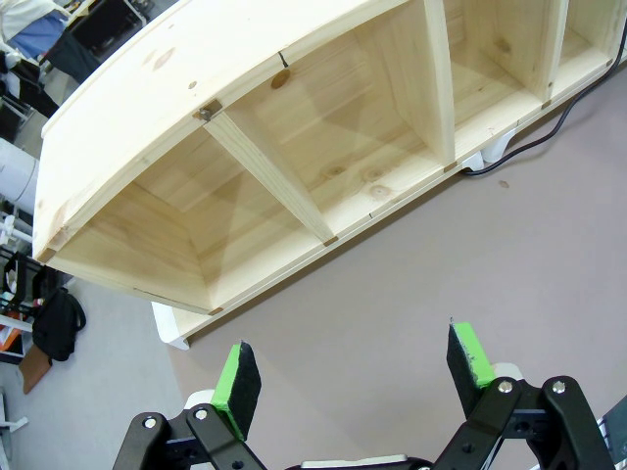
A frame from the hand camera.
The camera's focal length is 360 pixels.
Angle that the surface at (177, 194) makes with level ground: 89 degrees
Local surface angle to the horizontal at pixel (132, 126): 3 degrees
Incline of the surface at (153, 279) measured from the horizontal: 89 degrees
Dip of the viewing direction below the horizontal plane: 59 degrees
